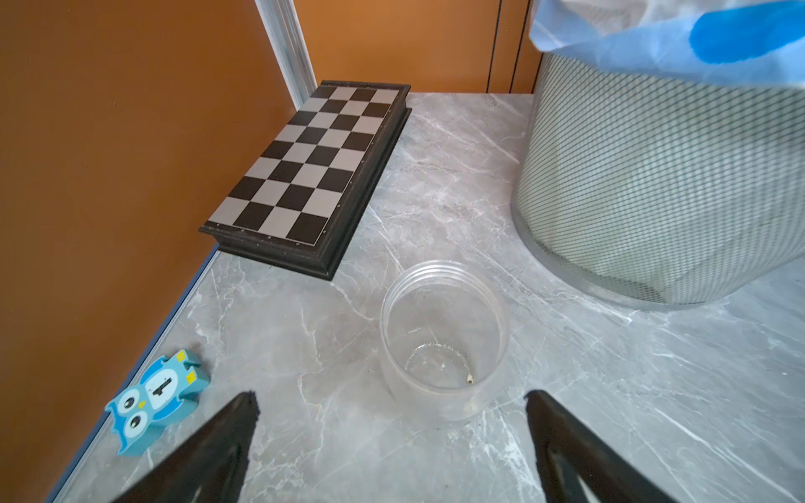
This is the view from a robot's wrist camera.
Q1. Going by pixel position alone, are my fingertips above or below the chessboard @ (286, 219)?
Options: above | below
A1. below

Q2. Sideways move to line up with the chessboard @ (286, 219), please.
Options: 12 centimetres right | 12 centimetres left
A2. 12 centimetres left

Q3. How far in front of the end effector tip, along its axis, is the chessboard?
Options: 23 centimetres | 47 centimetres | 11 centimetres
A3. 23 centimetres

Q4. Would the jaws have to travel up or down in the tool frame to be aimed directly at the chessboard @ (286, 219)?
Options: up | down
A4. down

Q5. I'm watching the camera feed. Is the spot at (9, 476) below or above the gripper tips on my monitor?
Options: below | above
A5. below

